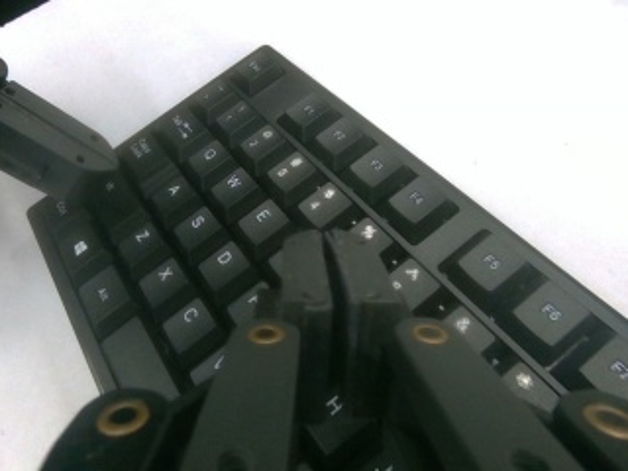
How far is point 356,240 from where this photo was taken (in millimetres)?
99

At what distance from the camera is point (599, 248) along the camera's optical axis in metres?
0.143

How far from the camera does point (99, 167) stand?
149 millimetres

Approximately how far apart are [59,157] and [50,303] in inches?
2.41

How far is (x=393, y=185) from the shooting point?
143 mm

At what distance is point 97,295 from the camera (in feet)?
0.459

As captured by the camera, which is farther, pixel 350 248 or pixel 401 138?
pixel 401 138

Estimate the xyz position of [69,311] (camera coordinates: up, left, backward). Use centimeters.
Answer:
(-2.6, 8.5, -14.3)

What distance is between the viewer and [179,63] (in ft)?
0.736

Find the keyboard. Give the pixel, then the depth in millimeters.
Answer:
[207, 207], 151 millimeters

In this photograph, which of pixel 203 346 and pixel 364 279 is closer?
pixel 364 279

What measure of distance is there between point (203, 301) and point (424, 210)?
7.4 centimetres

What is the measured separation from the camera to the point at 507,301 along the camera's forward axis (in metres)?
0.118

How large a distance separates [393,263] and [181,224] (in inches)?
2.87

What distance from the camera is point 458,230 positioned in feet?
0.433

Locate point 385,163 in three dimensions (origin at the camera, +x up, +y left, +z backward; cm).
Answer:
(2.4, -2.4, -14.3)

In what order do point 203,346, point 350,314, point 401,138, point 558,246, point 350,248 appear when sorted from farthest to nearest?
point 401,138
point 558,246
point 203,346
point 350,248
point 350,314

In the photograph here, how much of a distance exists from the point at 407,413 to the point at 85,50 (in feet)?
0.892
